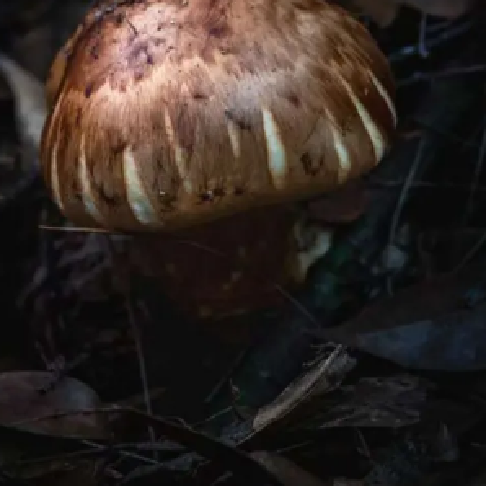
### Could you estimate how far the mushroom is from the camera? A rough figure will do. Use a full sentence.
The estimated depth of the mushroom from the camera is 283 mm.

